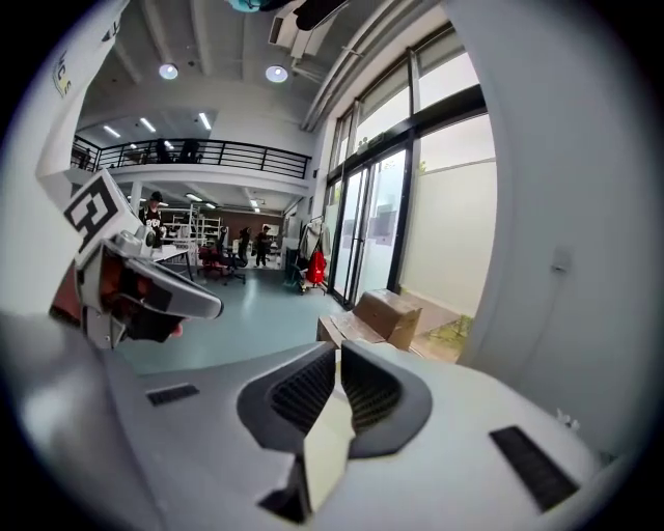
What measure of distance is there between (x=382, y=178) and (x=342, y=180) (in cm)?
111.1

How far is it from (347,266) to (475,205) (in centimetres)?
203.1

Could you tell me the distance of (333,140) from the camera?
11.546 feet

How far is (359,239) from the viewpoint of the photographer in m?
2.276

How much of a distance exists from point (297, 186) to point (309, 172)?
1.817 ft

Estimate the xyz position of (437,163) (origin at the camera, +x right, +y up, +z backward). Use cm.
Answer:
(97.9, 96.6, -121.3)

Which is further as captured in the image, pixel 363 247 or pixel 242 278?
pixel 242 278

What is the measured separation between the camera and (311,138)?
433.6 cm

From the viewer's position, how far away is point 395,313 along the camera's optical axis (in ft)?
3.508

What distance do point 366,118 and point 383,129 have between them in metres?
0.876

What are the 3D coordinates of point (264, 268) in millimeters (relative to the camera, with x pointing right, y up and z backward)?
(-2188, -160, -4498)

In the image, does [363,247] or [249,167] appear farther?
[249,167]

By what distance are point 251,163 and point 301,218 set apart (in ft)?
7.258

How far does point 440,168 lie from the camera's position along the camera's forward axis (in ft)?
3.879

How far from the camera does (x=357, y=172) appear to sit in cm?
250.3

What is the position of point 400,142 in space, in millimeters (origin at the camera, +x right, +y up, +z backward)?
(806, 1501, -1589)

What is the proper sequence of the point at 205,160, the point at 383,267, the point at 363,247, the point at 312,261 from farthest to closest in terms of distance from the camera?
the point at 205,160 > the point at 312,261 > the point at 363,247 > the point at 383,267

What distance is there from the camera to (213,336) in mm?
1342

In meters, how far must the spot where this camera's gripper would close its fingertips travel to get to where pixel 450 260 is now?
1.342

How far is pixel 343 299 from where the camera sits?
2617mm

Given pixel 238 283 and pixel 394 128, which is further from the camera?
pixel 238 283

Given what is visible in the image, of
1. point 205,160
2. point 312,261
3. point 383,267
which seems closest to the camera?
point 383,267

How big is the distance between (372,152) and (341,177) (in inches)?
37.49

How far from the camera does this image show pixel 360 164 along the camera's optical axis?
7.767ft

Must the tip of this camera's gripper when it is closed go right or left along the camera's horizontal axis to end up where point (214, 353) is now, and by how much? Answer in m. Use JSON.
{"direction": "left", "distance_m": 1.148}

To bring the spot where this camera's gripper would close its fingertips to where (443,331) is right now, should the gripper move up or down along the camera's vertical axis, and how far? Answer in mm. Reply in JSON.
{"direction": "down", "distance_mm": 503}

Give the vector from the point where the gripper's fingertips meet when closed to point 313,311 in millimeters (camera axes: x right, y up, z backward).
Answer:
(-340, -706, -2249)
